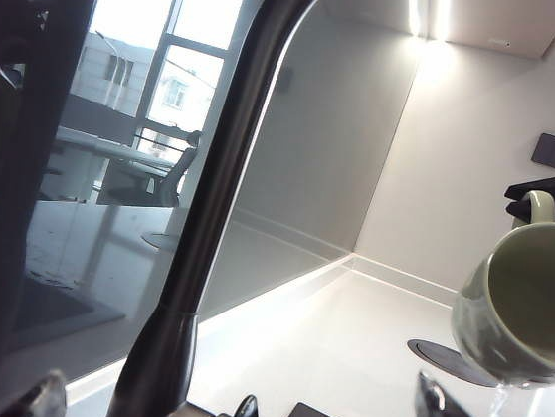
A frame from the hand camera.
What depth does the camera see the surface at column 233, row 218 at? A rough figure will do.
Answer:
52 centimetres
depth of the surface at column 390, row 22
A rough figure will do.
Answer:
95 centimetres
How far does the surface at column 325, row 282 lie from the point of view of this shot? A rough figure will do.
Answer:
108 centimetres
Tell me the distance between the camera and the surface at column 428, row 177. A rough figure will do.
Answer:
136 centimetres
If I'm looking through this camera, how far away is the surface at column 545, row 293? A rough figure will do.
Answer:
31 centimetres
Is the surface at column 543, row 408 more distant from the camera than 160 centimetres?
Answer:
nope
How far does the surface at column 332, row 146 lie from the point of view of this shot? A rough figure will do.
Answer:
83 centimetres
